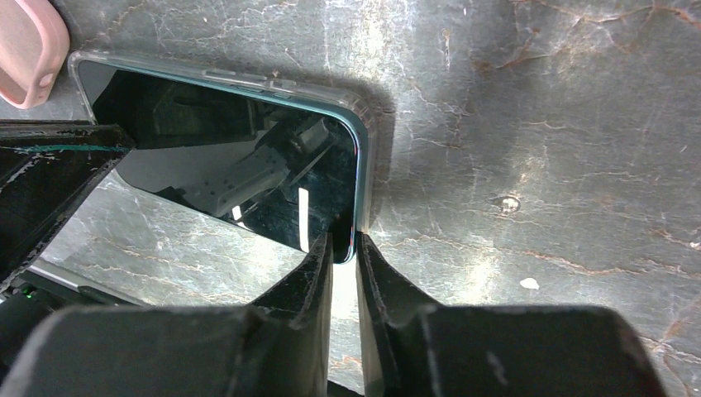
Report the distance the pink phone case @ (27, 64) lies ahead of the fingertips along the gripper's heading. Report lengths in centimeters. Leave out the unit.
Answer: 9.3
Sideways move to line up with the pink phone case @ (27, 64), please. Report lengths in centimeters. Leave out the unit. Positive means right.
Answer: -16.6
